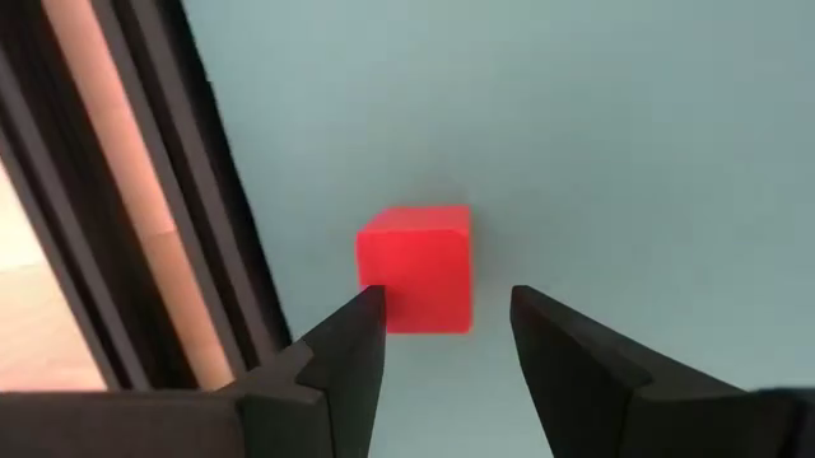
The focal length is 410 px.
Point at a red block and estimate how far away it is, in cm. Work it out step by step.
Position in the image: (414, 237)
Edge pixels: (358, 271), (470, 269)
Size in pixels = √((470 - 358)² + (271 - 269)²) = 112 px
Physical size ≈ 2.8 cm
Distance = focal length × physical size / size in pixels = 410 × 2.8 / 112 = 10.2 cm
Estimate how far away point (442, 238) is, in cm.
9.9
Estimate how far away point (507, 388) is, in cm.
13.1
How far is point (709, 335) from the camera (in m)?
0.120
